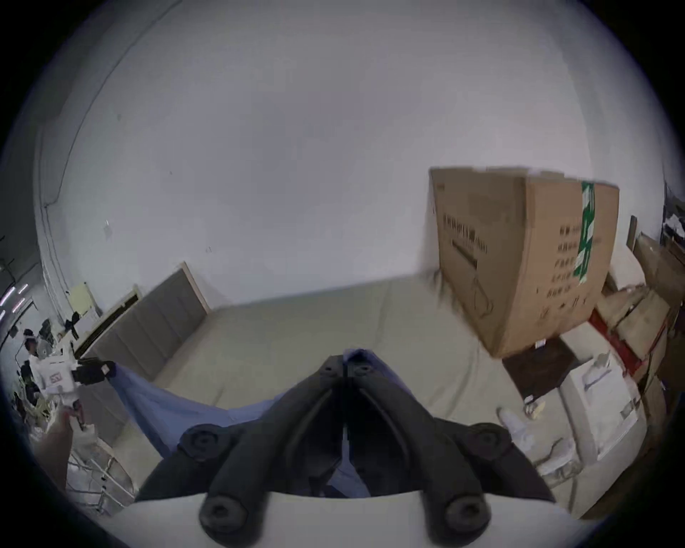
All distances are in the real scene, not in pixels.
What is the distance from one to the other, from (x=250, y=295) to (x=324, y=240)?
0.59 m

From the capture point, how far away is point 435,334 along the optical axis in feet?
2.06

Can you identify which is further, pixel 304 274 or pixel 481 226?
pixel 304 274

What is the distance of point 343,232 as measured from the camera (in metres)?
0.95

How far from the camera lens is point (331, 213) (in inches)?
36.10

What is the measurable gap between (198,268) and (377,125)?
1.31 m

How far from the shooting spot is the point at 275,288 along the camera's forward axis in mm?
1126

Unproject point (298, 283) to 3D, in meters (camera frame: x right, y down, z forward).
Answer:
(-0.240, 0.050, 1.099)

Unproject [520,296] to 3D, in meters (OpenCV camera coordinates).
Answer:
(0.431, 0.054, 0.363)

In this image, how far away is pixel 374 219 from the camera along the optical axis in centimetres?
91.4

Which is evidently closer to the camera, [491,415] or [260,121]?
[491,415]

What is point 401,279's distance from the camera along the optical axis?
1008 mm

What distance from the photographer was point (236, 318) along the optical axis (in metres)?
1.05

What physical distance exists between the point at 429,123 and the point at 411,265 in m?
0.70

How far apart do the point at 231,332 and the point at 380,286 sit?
82.0 centimetres

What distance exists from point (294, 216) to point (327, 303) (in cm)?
45.0

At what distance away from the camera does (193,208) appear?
935 mm

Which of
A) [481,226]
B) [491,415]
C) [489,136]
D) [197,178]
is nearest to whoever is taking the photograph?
[491,415]

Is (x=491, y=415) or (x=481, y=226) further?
(x=481, y=226)

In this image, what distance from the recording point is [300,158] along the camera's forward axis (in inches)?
31.74

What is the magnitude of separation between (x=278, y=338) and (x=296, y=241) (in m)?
0.48

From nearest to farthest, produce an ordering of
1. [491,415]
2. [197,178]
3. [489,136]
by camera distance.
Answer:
[491,415] < [489,136] < [197,178]

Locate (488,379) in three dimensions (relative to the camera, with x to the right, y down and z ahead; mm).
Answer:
(403, 290, 412)
